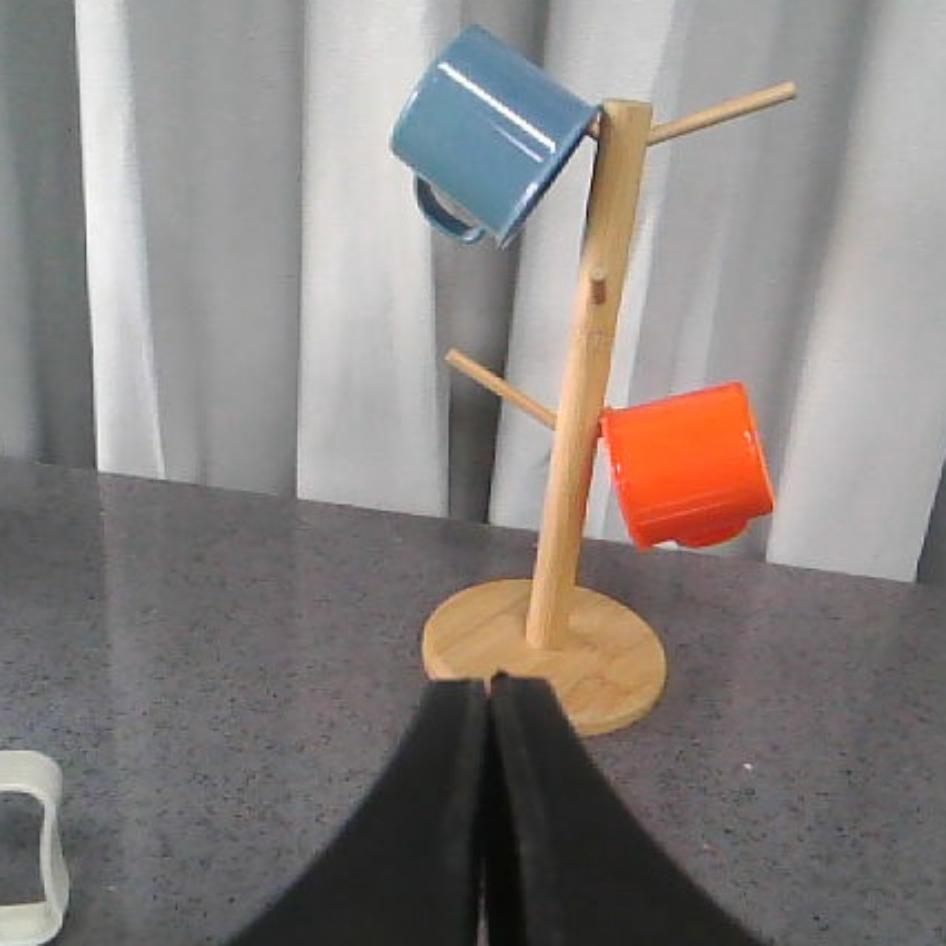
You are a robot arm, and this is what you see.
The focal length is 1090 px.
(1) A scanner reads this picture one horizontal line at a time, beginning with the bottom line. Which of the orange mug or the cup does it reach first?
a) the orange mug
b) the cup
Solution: a
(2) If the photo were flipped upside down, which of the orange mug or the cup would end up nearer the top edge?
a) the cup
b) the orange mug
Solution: b
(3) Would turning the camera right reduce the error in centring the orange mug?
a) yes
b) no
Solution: a
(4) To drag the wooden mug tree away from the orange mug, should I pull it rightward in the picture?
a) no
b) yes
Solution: a
